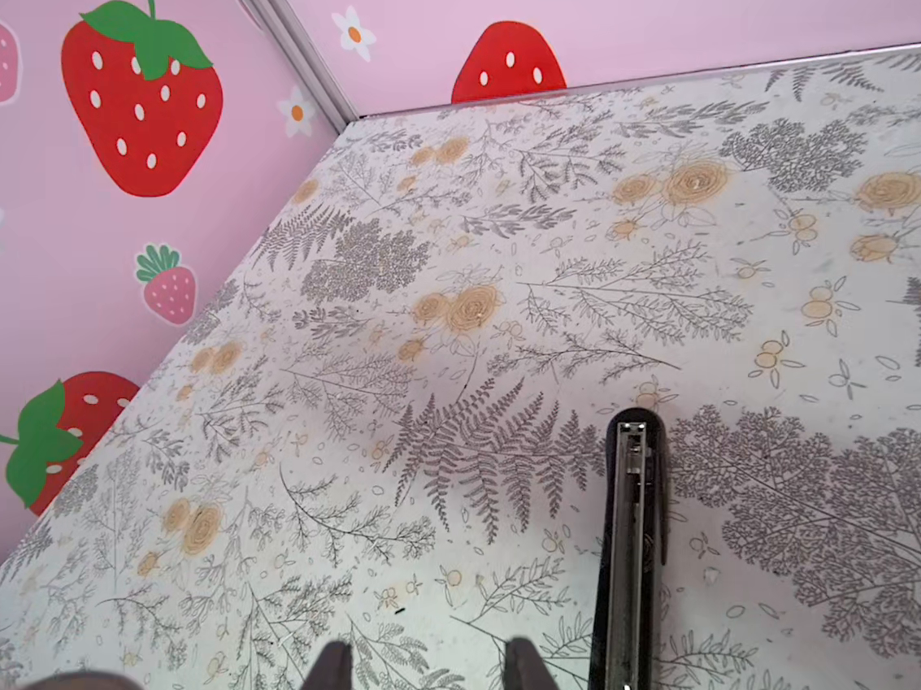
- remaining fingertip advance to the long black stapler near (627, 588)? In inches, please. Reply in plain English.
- In the pointing direction, the distance still to close between the jaws and the long black stapler near (627, 588) is 4.1 in.
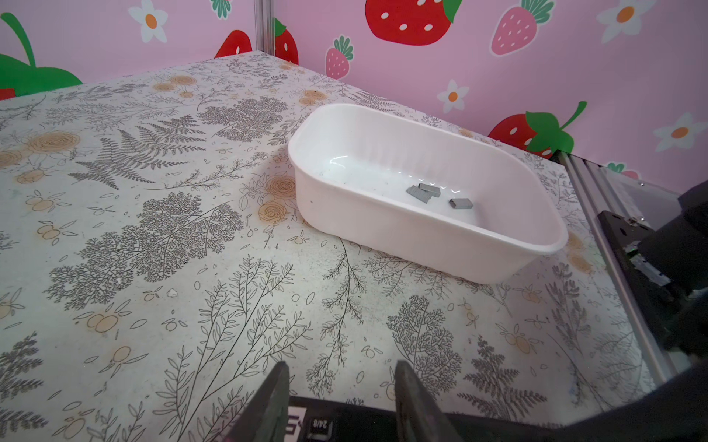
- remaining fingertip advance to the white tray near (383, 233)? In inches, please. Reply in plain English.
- In the pointing direction, the distance still to close between the jaws and the white tray near (383, 233) is 5.0 in.
